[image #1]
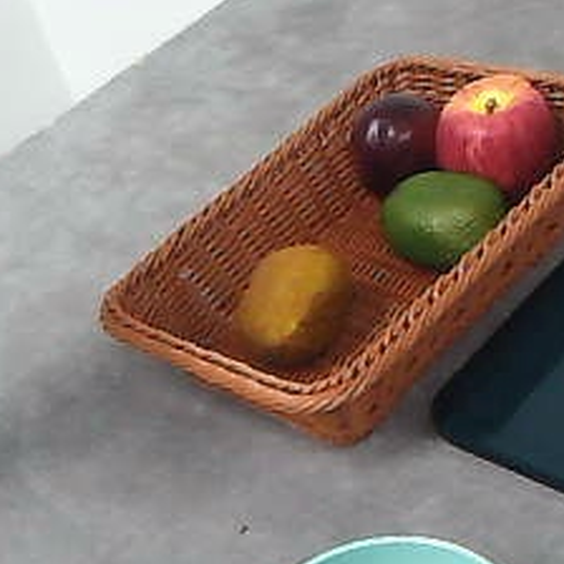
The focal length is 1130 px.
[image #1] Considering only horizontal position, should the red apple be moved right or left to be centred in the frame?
Left.
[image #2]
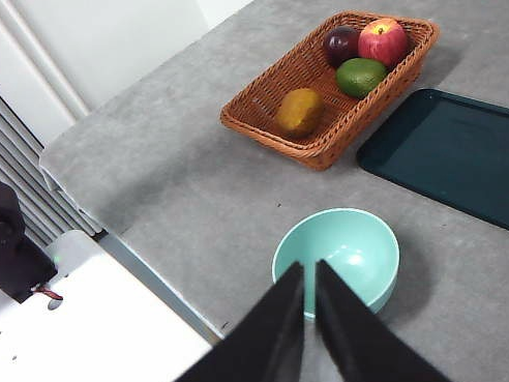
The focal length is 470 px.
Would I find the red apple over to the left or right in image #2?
Right.
